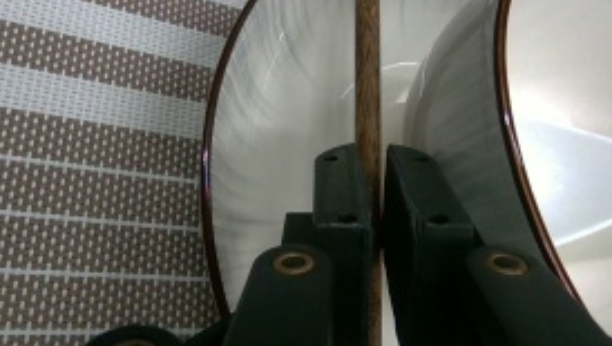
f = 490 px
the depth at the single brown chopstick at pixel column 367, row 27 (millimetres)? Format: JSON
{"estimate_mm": 108}
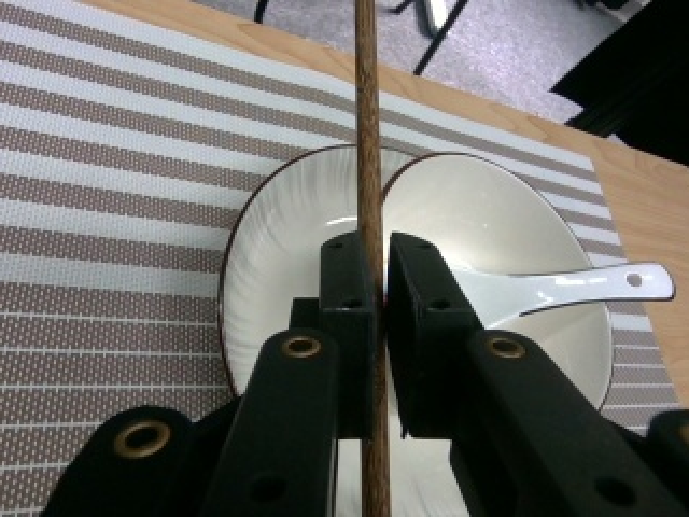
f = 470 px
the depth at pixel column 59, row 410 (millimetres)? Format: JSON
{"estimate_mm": 158}
